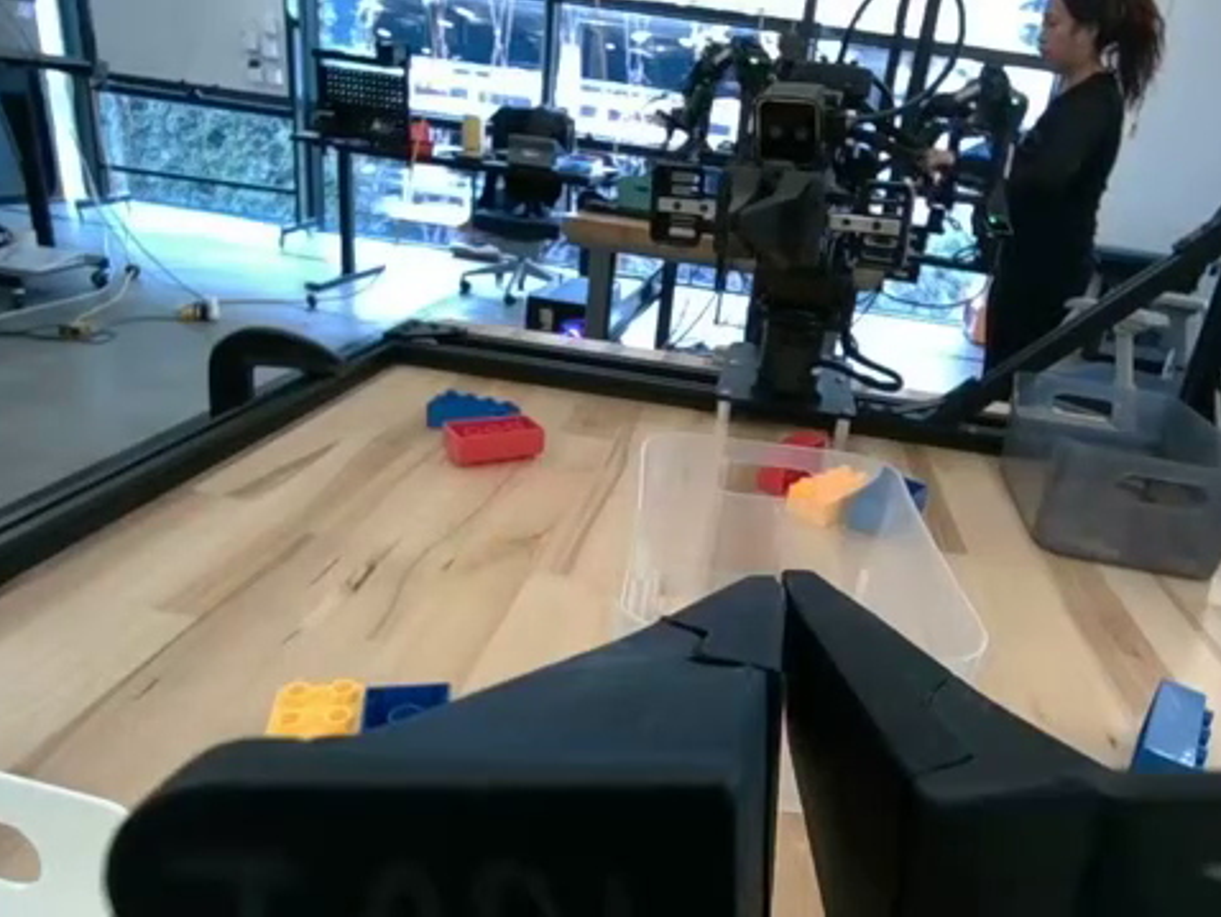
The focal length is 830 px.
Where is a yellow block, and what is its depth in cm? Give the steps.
Location: (315, 711)
Edges: (272, 708), (361, 708)
Span in the image = 361 − 272 = 89 px
Actual span ≈ 3.3 cm
Depth = focal length × actual span / span in the image = 830 × 3.3 / 89 = 30.8 cm
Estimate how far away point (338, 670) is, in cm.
36.4
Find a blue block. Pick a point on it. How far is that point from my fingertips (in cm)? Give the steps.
Where the fingertips would meet: pixel (777, 610), depth ≈ 11.0 cm
Blue block: pixel (1171, 747), depth ≈ 35.7 cm
Ahead = object depth − fingertip depth = 35.7 − 11.0 = 24.7 cm
Right of the fingertips ≈ 19.4 cm
Down from the fingertips ≈ 10.4 cm
Distance = √(ahead² + right² + down²) = √(24.7² + 19.4² + 10.4²) = 33.1 cm
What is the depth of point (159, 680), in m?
0.34
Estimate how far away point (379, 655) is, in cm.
37.7
